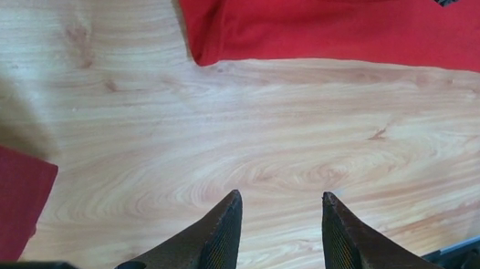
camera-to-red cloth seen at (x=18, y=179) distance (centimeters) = 18
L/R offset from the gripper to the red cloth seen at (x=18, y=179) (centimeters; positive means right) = -14
